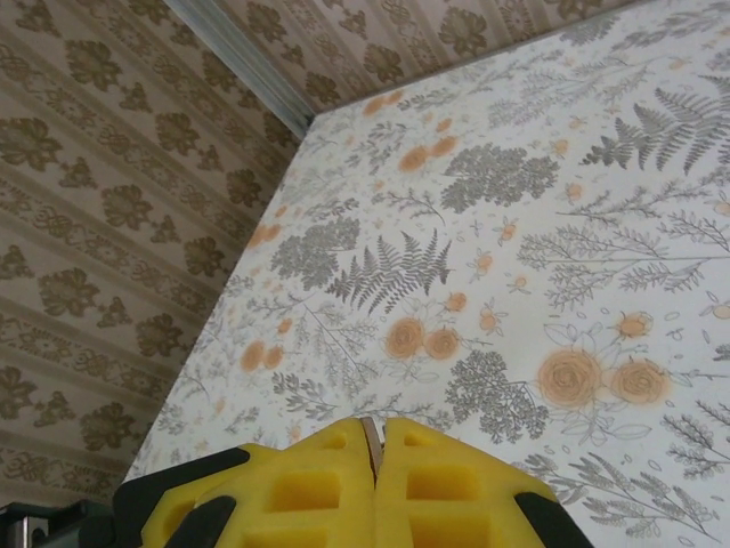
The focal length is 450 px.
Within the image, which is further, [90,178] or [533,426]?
[90,178]

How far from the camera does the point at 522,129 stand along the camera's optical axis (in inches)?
17.79

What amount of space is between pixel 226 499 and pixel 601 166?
397 mm

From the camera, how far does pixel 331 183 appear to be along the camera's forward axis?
2.062ft

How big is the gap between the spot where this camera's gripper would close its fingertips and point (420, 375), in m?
0.288

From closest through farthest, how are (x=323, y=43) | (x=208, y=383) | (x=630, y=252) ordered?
1. (x=630, y=252)
2. (x=208, y=383)
3. (x=323, y=43)

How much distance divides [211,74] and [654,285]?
2.319 feet

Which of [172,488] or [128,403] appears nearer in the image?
[172,488]

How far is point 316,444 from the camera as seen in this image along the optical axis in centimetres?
7.9

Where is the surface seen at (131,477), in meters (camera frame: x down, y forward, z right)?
(0.256, 0.553, -0.297)

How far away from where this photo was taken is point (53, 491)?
1.891ft

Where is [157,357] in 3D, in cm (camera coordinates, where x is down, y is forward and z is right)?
(12.8, 67.1, -31.9)

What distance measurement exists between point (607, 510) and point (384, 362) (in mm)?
203

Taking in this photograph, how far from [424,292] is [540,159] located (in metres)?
0.166

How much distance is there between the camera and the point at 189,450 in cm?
51.2

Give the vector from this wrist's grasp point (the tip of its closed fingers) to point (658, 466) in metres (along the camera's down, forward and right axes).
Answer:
(0.072, 0.154, 0.162)

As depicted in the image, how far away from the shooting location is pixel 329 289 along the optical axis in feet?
1.670

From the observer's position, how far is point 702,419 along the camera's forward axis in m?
0.246

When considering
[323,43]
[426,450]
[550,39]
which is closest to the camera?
[426,450]

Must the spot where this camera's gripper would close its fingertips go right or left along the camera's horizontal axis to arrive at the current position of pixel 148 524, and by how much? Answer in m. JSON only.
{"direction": "left", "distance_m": 0.063}

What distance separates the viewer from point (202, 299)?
72.3 cm

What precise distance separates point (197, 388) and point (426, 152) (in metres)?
0.410

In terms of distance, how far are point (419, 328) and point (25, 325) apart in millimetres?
501

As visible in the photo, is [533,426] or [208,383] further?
[208,383]

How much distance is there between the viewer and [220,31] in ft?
2.337

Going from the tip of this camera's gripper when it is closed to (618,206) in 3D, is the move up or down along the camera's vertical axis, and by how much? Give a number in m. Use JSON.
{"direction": "up", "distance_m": 0.088}

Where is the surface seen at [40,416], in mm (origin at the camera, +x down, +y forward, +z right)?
(183, 565, -421)
